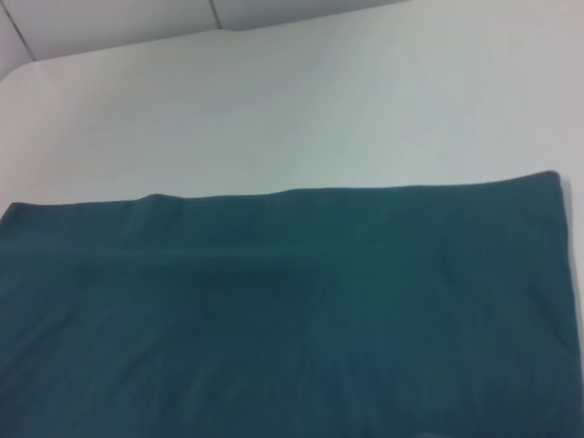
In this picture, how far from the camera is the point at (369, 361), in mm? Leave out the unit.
344
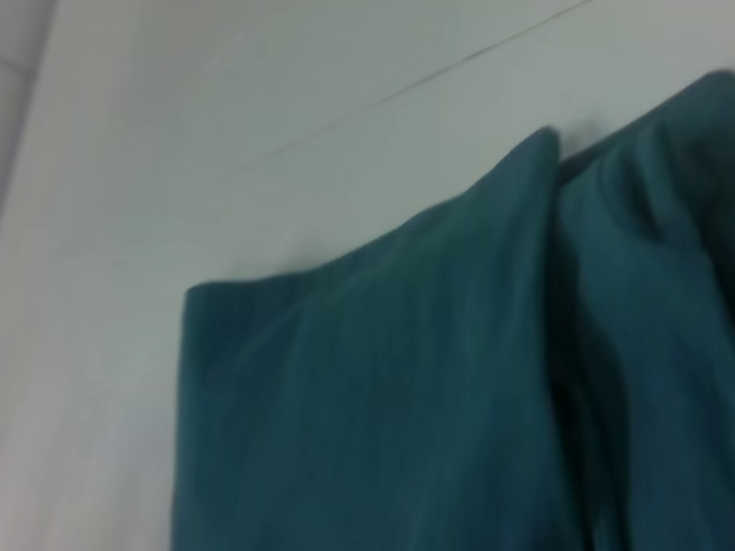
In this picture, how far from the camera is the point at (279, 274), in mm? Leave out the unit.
451
